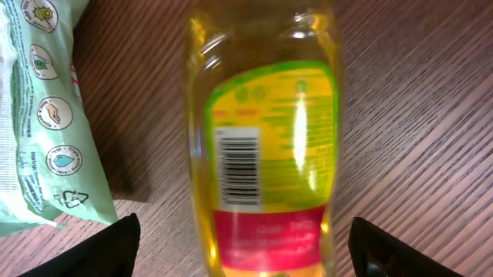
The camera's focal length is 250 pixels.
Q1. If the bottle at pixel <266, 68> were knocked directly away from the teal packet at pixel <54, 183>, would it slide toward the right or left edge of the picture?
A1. Right.

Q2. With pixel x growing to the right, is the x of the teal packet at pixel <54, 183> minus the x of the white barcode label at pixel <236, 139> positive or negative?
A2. Negative.

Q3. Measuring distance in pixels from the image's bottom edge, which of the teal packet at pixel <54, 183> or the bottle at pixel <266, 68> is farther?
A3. The bottle.

